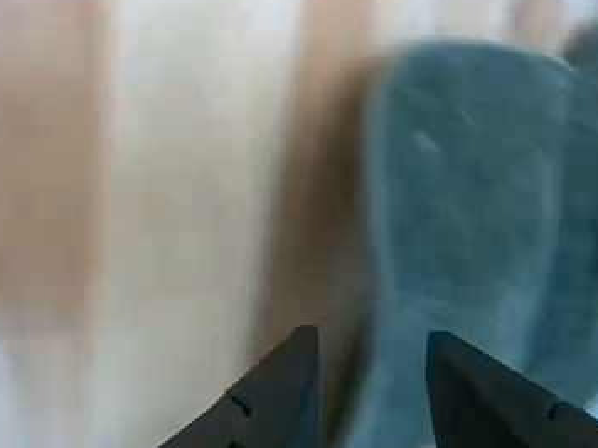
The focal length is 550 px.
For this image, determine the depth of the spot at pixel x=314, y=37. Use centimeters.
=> 13 cm
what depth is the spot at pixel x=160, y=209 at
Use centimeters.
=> 12 cm
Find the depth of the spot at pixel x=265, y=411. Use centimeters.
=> 7 cm
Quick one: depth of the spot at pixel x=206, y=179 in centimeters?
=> 12 cm
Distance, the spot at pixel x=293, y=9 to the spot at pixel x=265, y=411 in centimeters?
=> 9 cm
